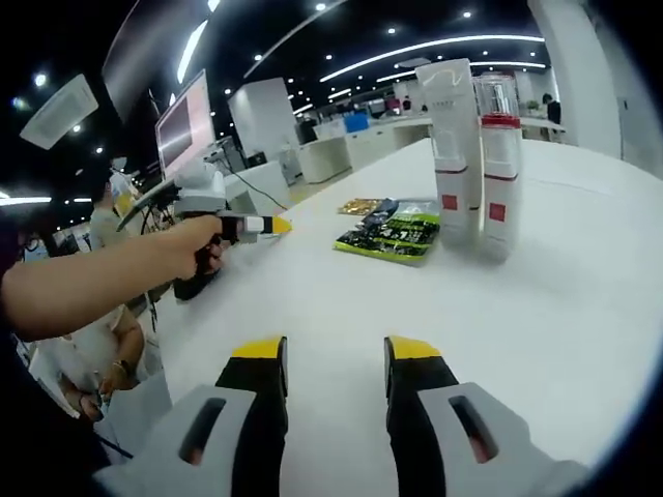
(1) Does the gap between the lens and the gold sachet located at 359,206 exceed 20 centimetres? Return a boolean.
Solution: true
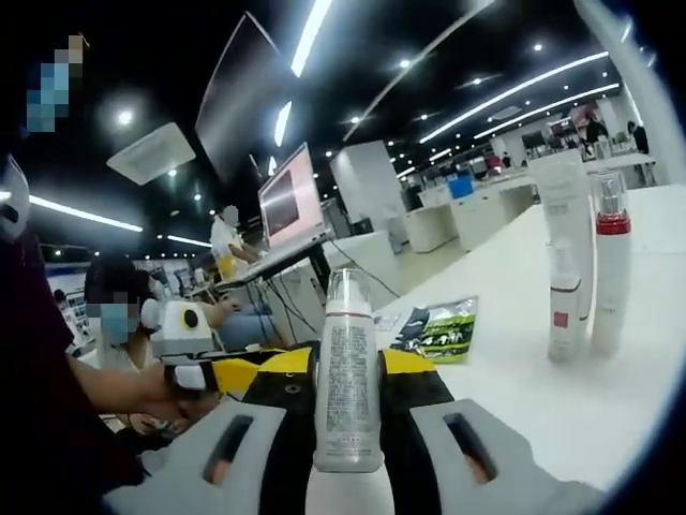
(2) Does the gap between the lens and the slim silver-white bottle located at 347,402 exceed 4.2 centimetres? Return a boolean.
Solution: true
